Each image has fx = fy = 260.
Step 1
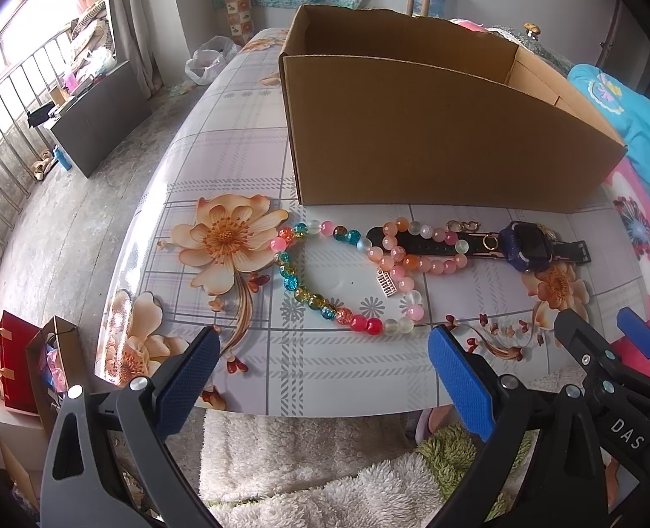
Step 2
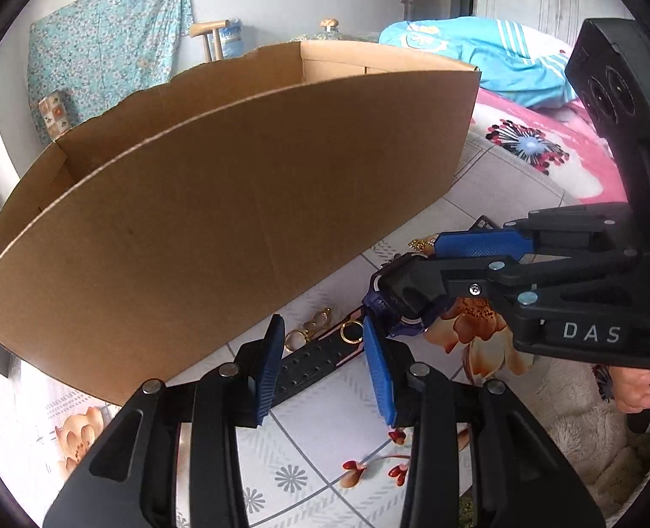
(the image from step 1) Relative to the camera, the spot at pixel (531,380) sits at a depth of 0.130 metres.
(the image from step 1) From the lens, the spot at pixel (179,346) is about 0.143 metres away.
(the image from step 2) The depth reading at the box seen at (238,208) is 0.085 metres.
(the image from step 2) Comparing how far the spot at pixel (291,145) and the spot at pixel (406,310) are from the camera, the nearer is the spot at pixel (291,145).
